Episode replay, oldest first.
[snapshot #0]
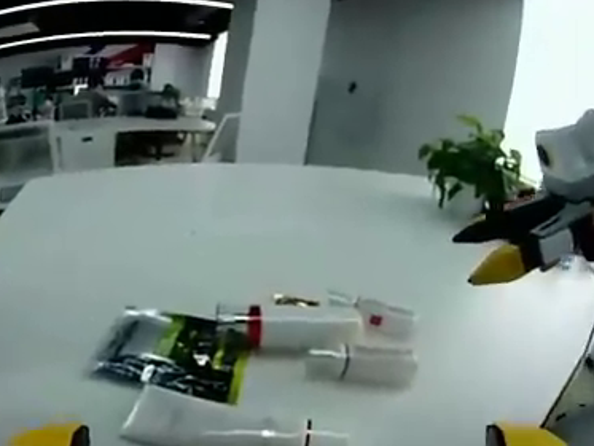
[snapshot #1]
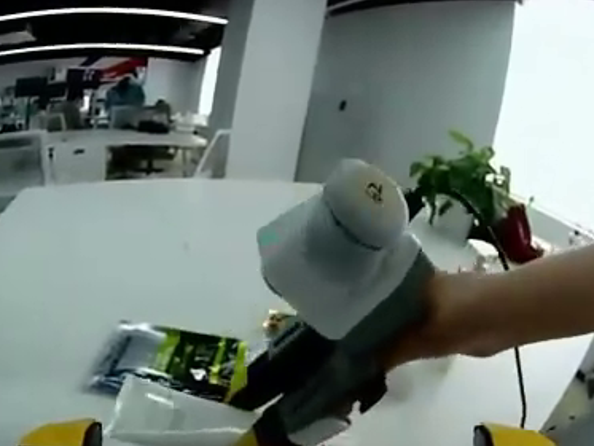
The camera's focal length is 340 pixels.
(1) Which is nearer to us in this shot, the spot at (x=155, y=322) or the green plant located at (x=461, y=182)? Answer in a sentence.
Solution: The spot at (x=155, y=322) is closer to the camera.
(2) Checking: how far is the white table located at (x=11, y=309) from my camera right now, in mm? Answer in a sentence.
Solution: That's 323 mm.
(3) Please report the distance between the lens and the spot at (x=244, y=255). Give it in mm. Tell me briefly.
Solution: About 613 mm.
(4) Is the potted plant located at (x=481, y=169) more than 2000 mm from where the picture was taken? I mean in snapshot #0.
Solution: no
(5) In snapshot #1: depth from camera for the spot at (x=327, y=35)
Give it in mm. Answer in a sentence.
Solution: The depth is 3779 mm.
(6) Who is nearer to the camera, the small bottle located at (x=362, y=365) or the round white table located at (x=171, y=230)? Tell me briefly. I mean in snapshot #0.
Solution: The small bottle.
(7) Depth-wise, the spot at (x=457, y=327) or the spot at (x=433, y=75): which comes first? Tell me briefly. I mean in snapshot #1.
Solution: the spot at (x=457, y=327)
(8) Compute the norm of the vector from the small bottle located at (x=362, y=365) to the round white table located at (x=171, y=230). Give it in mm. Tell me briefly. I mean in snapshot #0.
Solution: Around 438 mm, point to point.
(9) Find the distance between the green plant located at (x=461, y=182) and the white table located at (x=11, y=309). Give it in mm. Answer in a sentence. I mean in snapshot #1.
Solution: I'd say 1154 mm.
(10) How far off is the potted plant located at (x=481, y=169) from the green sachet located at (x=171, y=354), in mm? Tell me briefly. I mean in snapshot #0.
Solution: Close to 1000 mm.
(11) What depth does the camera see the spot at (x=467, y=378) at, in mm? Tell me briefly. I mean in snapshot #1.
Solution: About 371 mm from the camera.
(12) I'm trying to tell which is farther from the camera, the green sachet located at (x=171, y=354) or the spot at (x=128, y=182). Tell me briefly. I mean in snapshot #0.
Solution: the spot at (x=128, y=182)
